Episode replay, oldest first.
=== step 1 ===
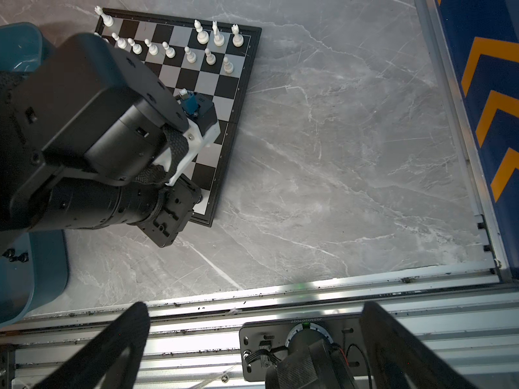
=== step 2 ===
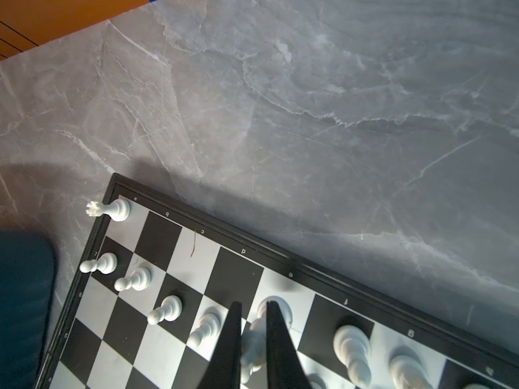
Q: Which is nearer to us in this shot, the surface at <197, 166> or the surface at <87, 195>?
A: surface at <197, 166>
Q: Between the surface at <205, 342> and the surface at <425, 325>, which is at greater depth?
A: surface at <205, 342>
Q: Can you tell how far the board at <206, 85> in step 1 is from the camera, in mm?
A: 357
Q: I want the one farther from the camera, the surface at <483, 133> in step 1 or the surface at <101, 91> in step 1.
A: surface at <483, 133> in step 1
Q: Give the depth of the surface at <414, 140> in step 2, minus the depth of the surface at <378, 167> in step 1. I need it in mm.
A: -179
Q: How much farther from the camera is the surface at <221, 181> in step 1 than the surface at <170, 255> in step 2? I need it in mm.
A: 169
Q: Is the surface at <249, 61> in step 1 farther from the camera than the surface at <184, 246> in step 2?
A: Yep.
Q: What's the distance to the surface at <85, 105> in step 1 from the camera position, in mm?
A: 100
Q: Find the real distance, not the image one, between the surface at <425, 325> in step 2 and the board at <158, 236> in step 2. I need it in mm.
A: 185
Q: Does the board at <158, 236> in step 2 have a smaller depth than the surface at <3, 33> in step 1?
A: Yep.
